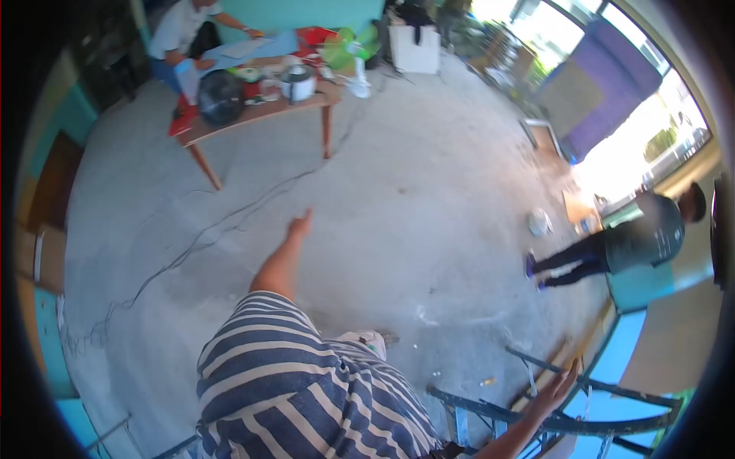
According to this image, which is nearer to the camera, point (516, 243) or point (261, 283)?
point (261, 283)

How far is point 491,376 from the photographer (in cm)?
128.6

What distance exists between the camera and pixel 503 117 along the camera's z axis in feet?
7.375

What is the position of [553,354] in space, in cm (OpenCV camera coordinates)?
(152.0, 103.4, 132.2)

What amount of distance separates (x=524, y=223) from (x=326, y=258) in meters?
1.623

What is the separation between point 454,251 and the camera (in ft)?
5.015

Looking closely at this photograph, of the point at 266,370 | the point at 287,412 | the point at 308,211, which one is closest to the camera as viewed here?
the point at 287,412

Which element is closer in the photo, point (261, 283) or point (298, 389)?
point (298, 389)

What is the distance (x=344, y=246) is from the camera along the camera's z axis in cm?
142.9

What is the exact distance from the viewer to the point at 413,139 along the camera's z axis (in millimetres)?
1874

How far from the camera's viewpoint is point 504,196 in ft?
5.973

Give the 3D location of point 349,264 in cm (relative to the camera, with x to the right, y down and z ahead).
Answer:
(-13.8, 19.6, 139.3)

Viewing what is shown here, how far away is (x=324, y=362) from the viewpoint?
0.591 feet

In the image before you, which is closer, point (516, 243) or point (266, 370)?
point (266, 370)

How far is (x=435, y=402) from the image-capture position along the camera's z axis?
3.746 ft

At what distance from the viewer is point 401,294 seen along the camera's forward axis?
1.416m

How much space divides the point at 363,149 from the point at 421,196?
21.66 inches

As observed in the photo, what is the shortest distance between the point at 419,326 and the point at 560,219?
184.3cm

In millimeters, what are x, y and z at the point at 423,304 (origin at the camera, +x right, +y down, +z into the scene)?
(324, 460, 1410)

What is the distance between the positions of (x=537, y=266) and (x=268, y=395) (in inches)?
78.68

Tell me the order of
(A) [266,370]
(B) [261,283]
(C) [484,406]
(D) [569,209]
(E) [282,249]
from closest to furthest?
(A) [266,370] < (B) [261,283] < (E) [282,249] < (C) [484,406] < (D) [569,209]

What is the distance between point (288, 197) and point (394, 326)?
105.5cm

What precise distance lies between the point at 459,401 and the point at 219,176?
2038 mm
